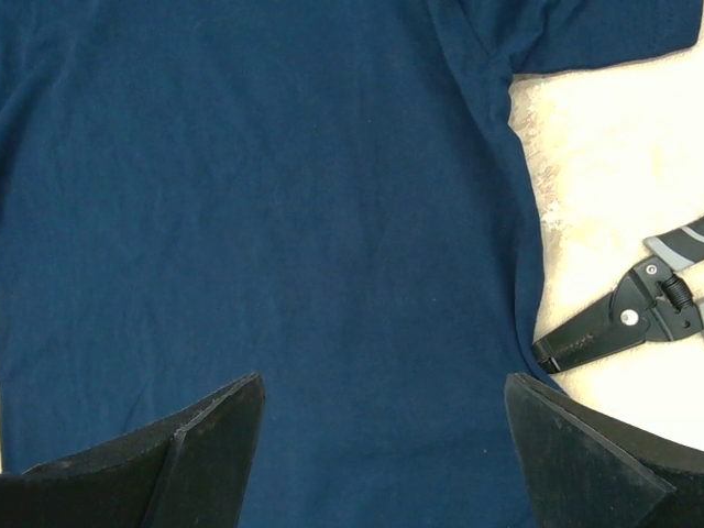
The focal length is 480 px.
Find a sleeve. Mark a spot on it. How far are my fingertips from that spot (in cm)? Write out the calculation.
Where the fingertips would meet: pixel (383, 387), depth ≈ 14.6 cm
Sleeve: pixel (556, 35), depth ≈ 23.5 cm
Forward = object depth - fingertip depth = 23.5 - 14.6 = 8.9 cm
Right of the fingertips ≈ 8.4 cm
Down from the fingertips ≈ -15.2 cm
Straight-line distance = √(forward² + right² + down²) = √(8.9² + 8.4² + (-15.2)²) = 19.5 cm
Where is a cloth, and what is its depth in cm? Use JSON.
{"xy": [226, 186], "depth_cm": 30.4}
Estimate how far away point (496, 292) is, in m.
0.244
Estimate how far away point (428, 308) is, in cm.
26.0
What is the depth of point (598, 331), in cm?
23.0
